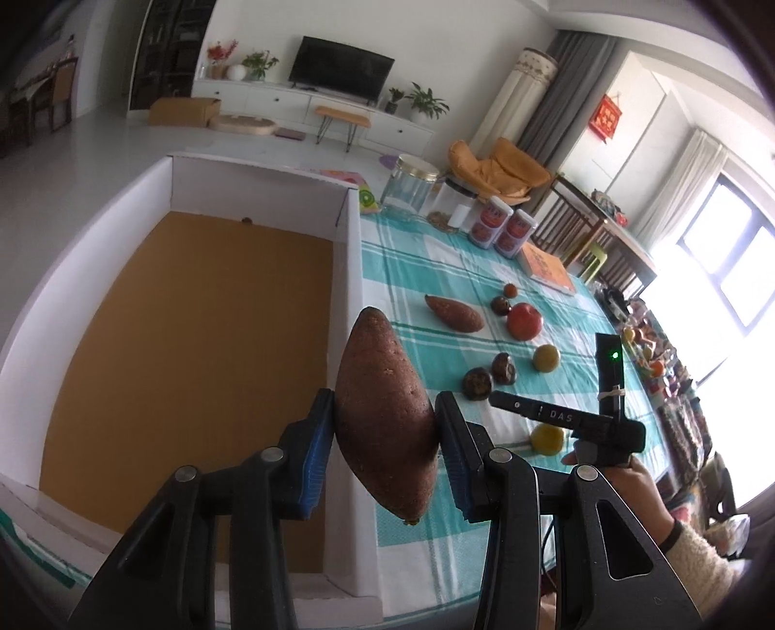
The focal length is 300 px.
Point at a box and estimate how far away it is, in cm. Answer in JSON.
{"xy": [170, 110], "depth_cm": 156.1}
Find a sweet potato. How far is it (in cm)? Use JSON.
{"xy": [383, 418], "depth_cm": 9.8}
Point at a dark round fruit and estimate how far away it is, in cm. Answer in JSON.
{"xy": [477, 381], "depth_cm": 35.7}
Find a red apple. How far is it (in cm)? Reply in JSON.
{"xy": [523, 322], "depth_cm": 46.3}
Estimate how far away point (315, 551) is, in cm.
18.8
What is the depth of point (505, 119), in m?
2.15
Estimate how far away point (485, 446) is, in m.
0.08
